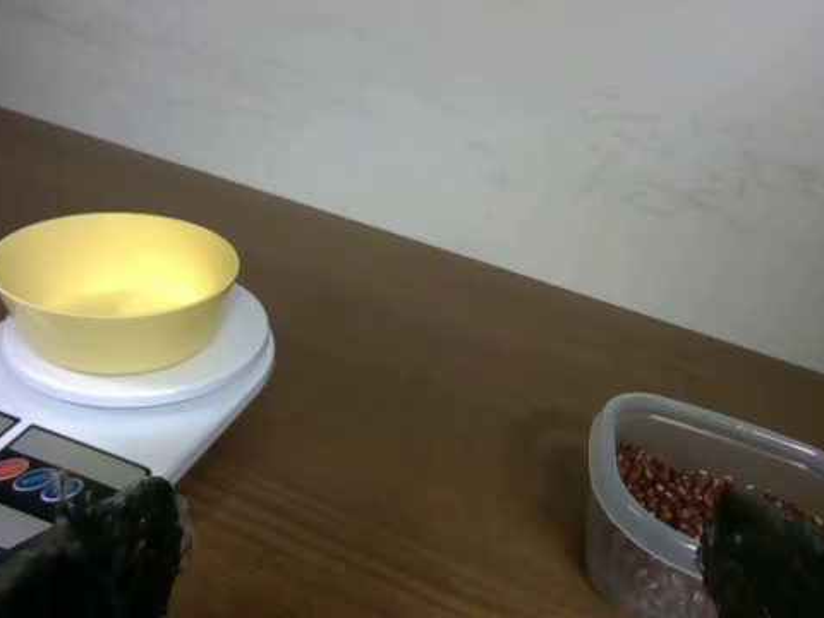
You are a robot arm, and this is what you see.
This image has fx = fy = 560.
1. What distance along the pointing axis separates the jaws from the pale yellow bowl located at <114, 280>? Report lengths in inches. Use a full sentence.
The approach depth from the fingertips to the pale yellow bowl located at <114, 280> is about 10.0 in.
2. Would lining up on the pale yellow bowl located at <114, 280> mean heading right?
No.
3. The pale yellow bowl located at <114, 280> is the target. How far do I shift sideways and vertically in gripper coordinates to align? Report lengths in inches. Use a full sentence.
Aligning the claw with the pale yellow bowl located at <114, 280> in the gripper's own frame takes 8.4 in to the left and 2.3 in down.
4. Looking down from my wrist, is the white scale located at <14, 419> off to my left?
Yes.
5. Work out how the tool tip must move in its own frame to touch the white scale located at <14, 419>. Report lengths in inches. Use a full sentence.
The TCP reaches the white scale located at <14, 419> after a tool-frame translation of 8.5 in to the left, 3.6 in down and 6.0 in forward.
